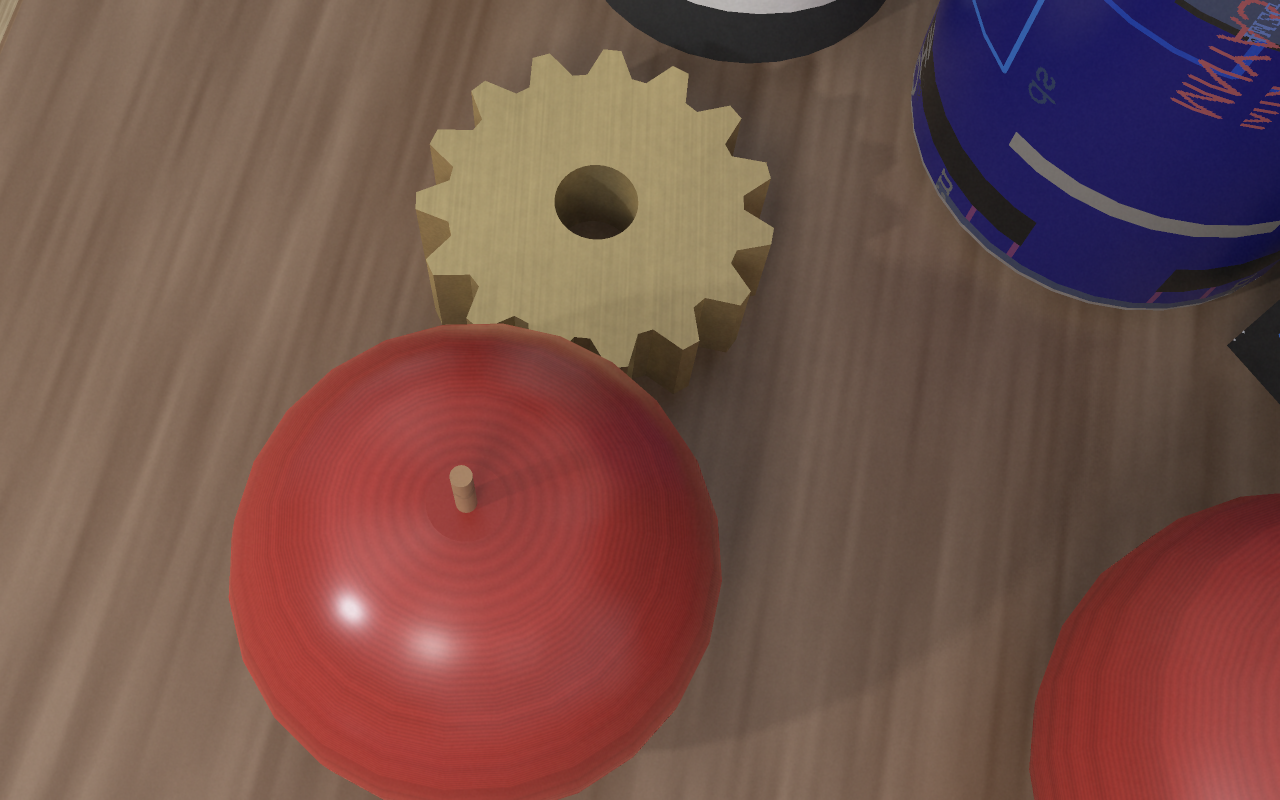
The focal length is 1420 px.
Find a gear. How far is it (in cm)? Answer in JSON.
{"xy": [612, 179], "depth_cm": 23.0}
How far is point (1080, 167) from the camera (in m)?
0.209
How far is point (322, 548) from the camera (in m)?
0.165
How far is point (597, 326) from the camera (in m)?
0.217
